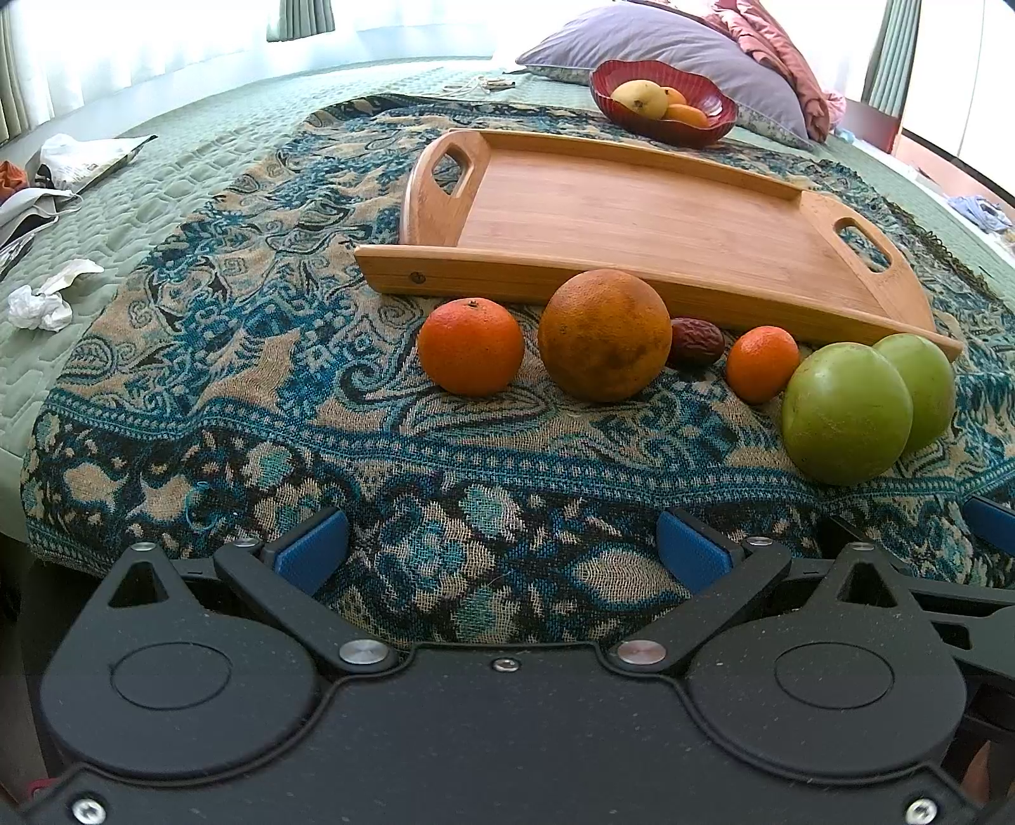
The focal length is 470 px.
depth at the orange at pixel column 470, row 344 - 6.6 inches.
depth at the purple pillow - 32.0 inches.
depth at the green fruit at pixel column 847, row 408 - 5.5 inches.
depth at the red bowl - 22.4 inches.
